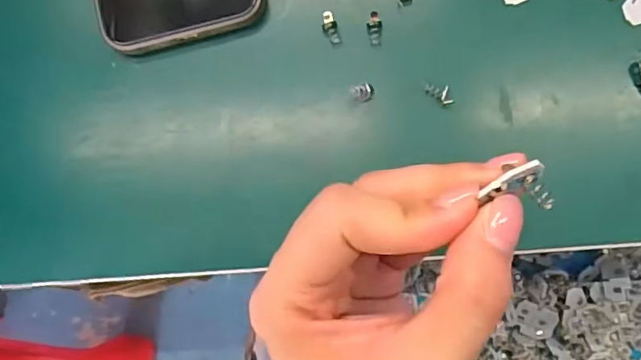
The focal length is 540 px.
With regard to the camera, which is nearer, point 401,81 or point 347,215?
point 347,215

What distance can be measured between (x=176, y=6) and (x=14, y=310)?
93.1 centimetres

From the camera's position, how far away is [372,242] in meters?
0.148

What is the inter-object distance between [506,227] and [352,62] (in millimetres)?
134

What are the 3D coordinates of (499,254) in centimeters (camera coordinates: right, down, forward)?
(4.9, 2.0, 14.5)

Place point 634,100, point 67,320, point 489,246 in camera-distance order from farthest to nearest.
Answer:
point 67,320
point 634,100
point 489,246

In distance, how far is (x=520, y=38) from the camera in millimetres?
248

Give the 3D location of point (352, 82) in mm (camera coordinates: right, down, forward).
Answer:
(15, -46, 256)

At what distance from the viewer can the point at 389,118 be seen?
0.843 feet

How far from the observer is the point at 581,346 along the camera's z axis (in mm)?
349

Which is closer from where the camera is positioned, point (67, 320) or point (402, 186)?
point (402, 186)

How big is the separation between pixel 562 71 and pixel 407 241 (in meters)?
0.148

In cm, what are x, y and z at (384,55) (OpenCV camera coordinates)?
(3.1, -5.9, 25.5)

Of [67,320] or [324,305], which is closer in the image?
[324,305]

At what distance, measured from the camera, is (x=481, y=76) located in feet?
0.820

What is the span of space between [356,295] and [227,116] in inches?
4.76

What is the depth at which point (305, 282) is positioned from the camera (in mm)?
157

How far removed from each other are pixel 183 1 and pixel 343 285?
0.160 m

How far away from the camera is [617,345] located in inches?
13.71

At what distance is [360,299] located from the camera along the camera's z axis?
0.186 meters

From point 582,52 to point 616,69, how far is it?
0.057ft

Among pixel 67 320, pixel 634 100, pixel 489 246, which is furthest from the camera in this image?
pixel 67 320

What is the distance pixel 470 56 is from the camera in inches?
9.89
